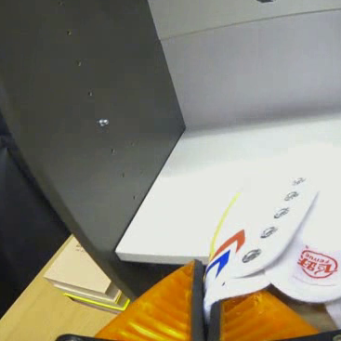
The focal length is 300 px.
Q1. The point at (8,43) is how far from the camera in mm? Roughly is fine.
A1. 166 millimetres.

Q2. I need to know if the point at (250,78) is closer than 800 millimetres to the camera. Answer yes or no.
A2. Yes.

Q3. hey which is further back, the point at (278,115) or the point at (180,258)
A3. The point at (278,115).

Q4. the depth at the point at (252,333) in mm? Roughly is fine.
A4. 87 millimetres.

